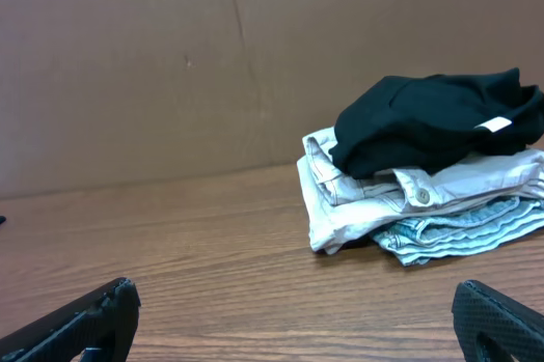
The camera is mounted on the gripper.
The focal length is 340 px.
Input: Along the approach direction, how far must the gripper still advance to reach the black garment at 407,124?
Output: About 249 mm
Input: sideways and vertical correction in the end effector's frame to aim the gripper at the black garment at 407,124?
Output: 109 mm to the right; 22 mm down
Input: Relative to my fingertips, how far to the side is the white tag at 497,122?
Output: 196 mm to the right
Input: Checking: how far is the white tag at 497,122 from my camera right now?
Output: About 325 mm
